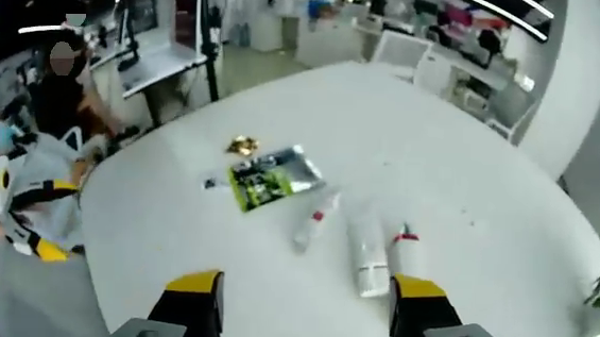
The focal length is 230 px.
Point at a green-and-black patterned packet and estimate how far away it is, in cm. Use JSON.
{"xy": [272, 178], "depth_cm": 40.5}
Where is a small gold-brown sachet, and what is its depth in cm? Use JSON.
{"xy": [243, 146], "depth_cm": 47.0}
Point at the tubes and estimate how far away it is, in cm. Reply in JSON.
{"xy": [372, 264], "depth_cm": 26.9}
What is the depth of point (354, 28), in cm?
211.4
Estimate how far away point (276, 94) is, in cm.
66.2
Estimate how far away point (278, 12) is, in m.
2.776
